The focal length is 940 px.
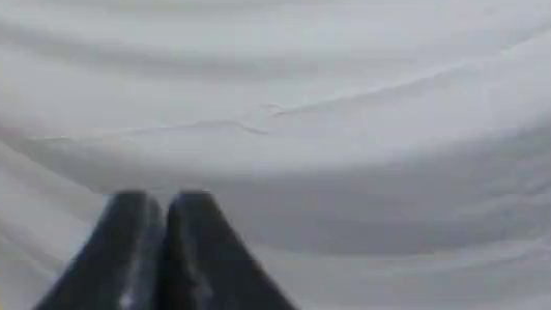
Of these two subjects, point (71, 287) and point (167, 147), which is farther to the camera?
point (167, 147)

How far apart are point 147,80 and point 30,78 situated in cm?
16.7

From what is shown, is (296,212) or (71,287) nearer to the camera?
(71,287)

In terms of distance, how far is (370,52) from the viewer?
1.164 metres

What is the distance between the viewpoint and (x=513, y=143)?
3.746 ft

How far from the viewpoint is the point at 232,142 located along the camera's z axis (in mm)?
1189

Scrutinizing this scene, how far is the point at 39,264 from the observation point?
1254mm

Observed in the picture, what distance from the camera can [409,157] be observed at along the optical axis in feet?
3.784

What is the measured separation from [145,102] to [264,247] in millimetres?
234

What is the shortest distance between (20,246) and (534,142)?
0.661 metres

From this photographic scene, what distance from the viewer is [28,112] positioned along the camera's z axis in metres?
1.236

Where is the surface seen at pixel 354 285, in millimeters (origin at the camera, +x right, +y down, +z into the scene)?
(94, 156, 1203)

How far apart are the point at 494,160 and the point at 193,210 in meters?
1.066

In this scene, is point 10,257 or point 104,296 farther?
point 10,257

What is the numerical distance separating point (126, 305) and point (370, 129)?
108.0cm

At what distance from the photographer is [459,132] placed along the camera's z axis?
114.3cm

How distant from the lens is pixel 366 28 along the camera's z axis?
1.166 m

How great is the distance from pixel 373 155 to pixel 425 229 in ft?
0.353

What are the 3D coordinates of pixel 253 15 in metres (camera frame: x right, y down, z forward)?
(-0.027, -0.177, 1.197)

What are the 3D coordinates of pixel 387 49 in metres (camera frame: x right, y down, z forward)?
(0.135, -0.128, 1.161)

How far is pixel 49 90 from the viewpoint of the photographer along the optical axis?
4.049 ft
